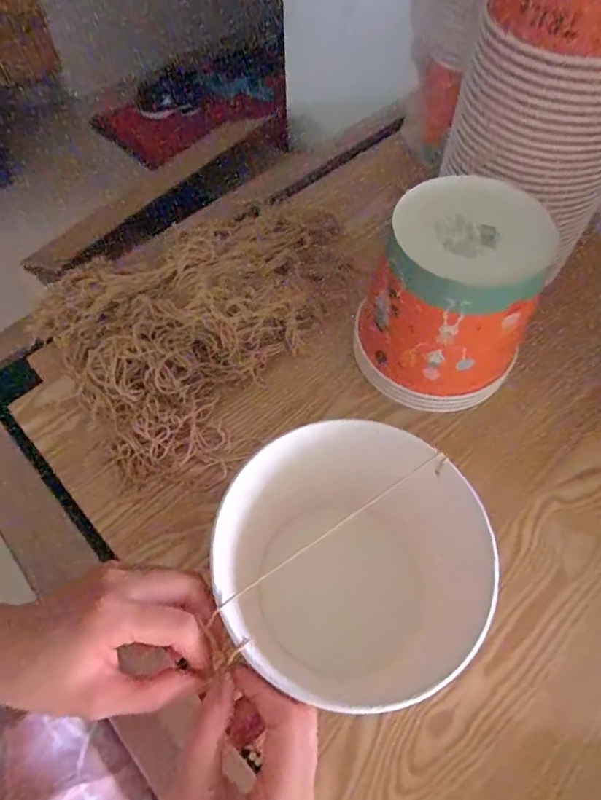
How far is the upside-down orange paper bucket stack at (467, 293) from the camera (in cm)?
42.9
